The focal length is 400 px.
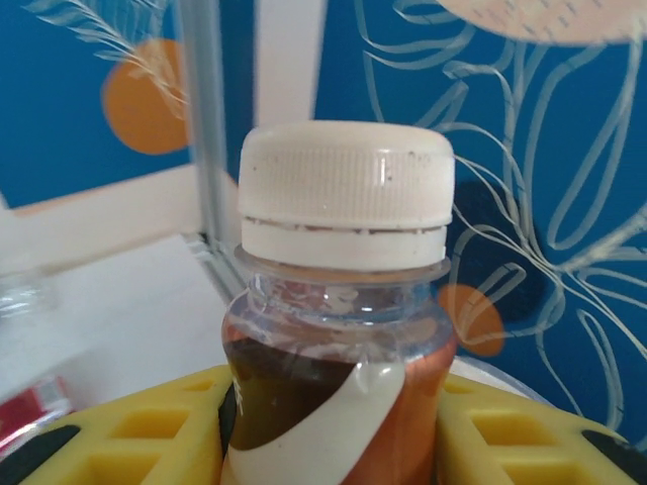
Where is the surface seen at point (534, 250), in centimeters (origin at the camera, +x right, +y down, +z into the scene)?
(12.9, 0.5, 24.0)

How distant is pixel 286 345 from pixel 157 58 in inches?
21.63

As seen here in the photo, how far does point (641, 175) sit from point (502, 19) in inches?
4.18

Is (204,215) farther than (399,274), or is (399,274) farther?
(204,215)

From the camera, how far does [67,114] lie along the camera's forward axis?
1.585 feet

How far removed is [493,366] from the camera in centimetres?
29.8

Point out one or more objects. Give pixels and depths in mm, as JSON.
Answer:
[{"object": "white-capped brown bottle", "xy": [344, 192], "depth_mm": 59}]

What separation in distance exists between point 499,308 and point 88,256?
605 millimetres

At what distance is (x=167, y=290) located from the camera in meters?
0.606

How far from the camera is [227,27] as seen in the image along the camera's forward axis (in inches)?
18.23

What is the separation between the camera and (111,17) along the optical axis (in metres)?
0.449

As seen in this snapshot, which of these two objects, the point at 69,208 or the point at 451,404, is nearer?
the point at 451,404

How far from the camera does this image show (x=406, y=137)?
0.061 meters

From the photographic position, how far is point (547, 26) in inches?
7.70

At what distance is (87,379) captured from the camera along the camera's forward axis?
49.4 centimetres

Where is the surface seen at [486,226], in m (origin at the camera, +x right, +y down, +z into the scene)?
(0.110, -0.010, 0.263)

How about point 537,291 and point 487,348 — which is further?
point 487,348

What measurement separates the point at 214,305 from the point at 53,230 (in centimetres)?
25.3
